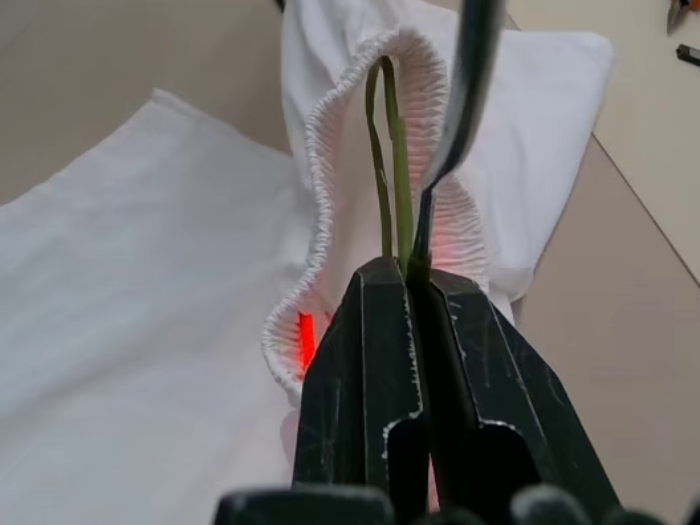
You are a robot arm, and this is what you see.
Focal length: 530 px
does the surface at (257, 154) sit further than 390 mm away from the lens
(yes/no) no
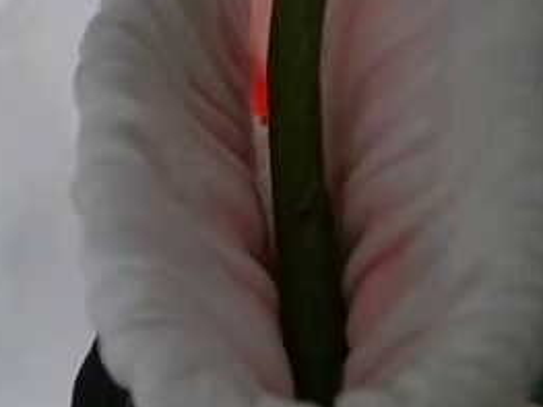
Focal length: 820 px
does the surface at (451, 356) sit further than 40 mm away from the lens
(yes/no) yes
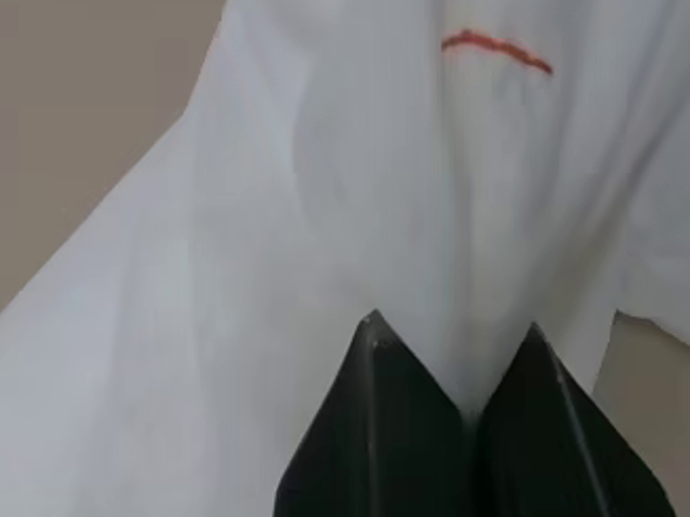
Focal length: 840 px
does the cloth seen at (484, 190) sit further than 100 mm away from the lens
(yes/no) no
